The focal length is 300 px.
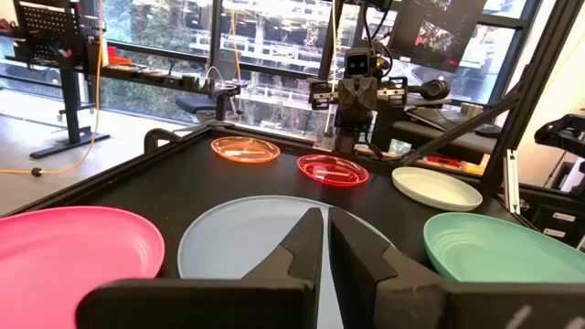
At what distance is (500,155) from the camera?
2.259 feet

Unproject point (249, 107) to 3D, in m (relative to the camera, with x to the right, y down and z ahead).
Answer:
(-0.511, -0.670, 3.296)

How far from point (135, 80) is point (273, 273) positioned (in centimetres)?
230.4

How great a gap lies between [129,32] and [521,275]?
4.052m

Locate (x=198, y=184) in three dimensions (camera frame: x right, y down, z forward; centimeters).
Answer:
(-17.0, 2.9, 52.3)

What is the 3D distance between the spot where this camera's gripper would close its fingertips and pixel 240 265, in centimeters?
25.7

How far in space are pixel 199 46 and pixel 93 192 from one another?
3.270 meters

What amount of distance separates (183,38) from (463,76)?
2988 millimetres

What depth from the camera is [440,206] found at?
57.1 centimetres

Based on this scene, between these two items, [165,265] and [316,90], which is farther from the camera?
[316,90]

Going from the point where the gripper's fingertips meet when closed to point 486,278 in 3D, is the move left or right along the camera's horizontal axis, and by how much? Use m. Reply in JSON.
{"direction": "right", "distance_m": 0.243}

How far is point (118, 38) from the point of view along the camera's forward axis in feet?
11.115

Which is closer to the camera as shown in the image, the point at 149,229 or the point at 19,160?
the point at 149,229

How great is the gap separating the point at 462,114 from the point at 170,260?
1255mm

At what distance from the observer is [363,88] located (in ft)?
1.825

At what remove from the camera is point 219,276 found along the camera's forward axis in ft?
1.037

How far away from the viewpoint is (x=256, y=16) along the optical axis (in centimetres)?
307.8

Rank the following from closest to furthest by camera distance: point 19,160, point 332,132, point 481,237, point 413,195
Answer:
point 481,237 < point 413,195 < point 332,132 < point 19,160

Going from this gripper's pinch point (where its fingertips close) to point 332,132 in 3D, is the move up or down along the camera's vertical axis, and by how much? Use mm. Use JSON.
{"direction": "up", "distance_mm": 121}

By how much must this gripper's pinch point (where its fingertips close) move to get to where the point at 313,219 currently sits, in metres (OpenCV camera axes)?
(-0.004, -0.003, -0.016)

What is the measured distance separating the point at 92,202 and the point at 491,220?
611mm

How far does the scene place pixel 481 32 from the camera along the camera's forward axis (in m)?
2.749

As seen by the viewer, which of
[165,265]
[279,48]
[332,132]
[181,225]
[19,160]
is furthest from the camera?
[279,48]

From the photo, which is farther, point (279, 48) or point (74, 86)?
point (279, 48)

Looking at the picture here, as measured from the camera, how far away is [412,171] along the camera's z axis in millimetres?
700

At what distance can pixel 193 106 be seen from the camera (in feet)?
9.594

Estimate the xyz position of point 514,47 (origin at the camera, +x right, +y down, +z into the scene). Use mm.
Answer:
(1982, -1083, 2648)
